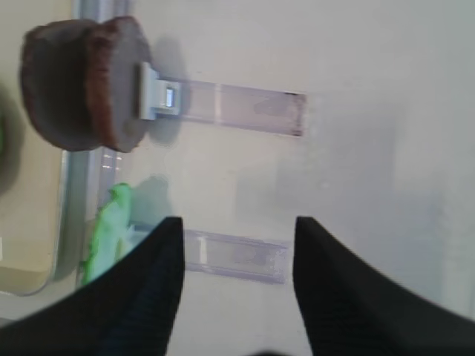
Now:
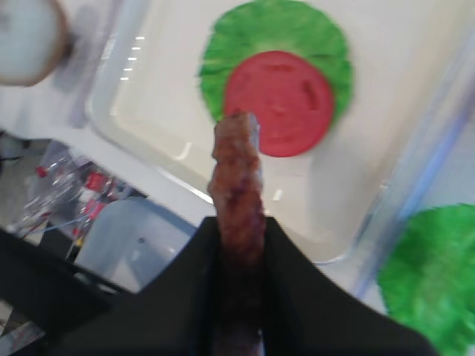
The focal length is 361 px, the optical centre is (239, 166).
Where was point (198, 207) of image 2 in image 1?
out of view
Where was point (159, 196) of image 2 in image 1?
out of view
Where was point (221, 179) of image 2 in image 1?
moved
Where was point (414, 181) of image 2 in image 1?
[100, 181]
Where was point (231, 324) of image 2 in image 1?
moved
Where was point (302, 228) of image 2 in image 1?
[27, 262]
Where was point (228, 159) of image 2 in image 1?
moved
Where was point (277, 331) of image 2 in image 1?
on the gripper
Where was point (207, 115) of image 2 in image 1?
out of view
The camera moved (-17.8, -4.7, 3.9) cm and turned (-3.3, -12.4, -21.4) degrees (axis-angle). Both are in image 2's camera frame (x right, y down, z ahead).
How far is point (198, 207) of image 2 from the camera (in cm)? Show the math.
In image 1: out of view, so can't triangulate
Depth ≈ 33.0 cm
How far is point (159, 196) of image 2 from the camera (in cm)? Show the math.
In image 1: out of view, so can't triangulate
Depth ≈ 34.0 cm
